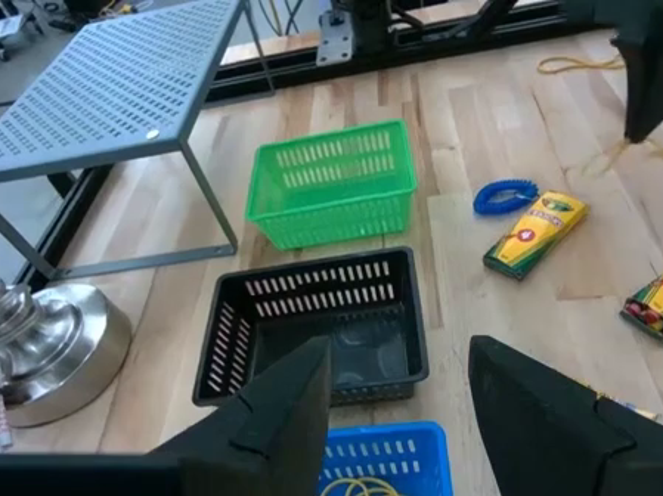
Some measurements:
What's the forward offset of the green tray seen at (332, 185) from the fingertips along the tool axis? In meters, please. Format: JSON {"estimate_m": 0.410}
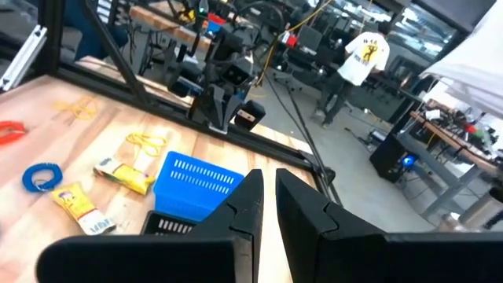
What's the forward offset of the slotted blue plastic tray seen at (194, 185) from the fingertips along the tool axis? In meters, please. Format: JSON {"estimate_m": 0.336}
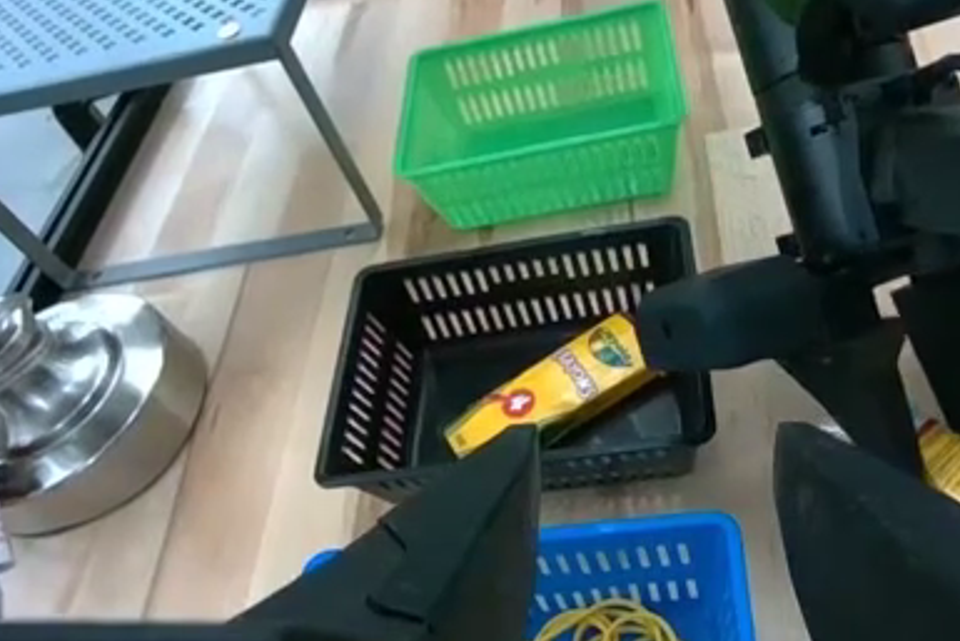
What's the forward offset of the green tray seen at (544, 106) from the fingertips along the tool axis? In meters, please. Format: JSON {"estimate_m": 0.410}
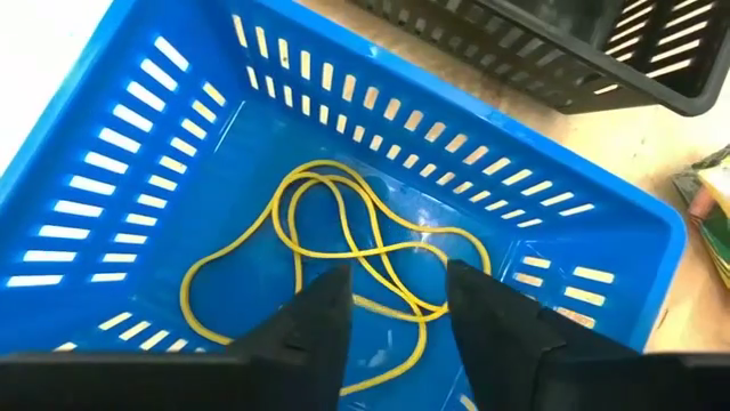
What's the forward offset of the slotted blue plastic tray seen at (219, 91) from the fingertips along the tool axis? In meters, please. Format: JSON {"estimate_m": 0.038}
